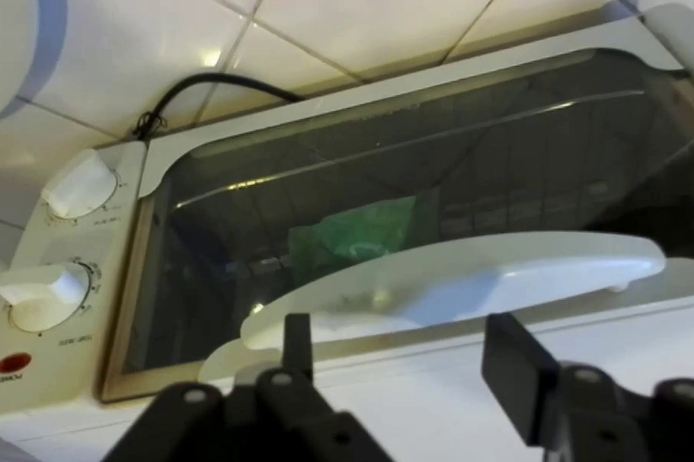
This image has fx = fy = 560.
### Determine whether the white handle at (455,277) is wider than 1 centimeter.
Yes

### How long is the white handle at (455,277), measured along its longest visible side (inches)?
5.6 inches

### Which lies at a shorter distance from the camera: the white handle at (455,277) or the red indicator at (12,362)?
The white handle

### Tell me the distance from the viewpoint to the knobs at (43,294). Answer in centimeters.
24.9 centimeters

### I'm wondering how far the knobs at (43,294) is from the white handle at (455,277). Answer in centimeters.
17.8 centimeters

